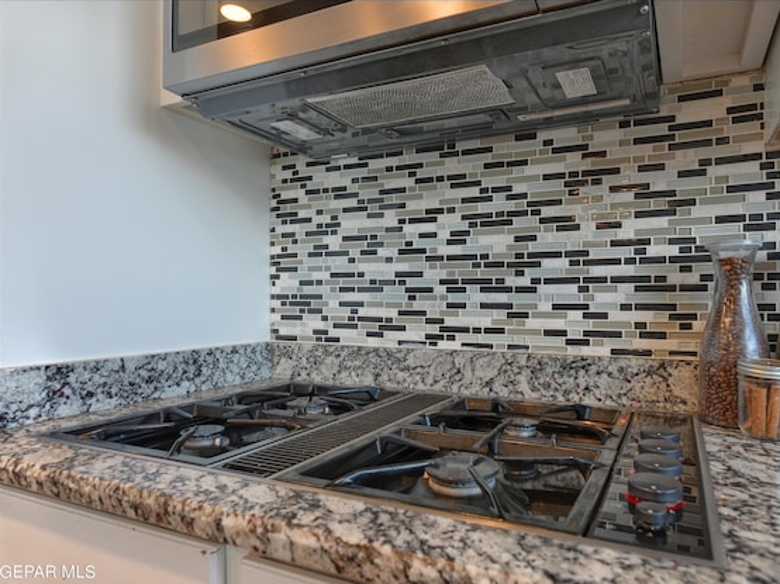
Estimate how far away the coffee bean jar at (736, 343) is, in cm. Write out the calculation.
Opposite edges: (743, 238), (730, 428)
Real span ≈ 32.2 cm
Span in the image = √((743 - 730)² + (428 - 238)²) = 190 px
Focal length ≈ 510 px
Depth = focal length · real span / span in the image = 510 · 32.2 / 190 = 86.4 cm
